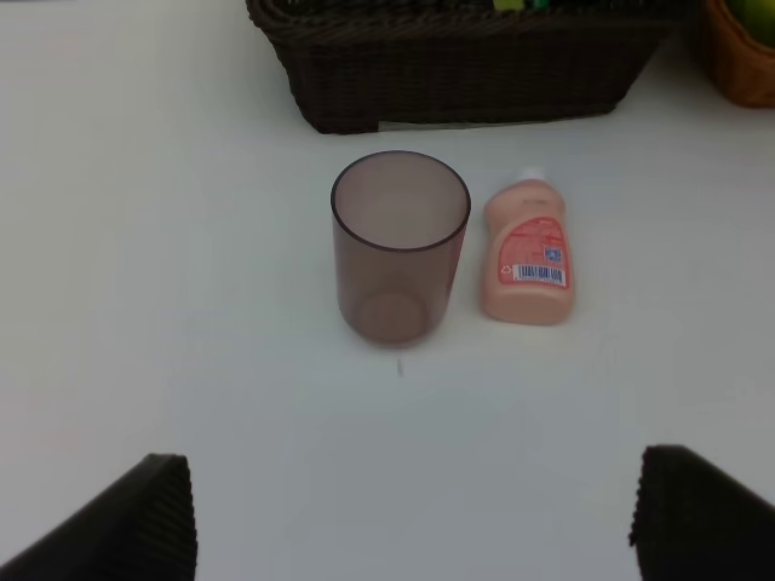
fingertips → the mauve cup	26.4 cm
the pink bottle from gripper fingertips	30.3 cm
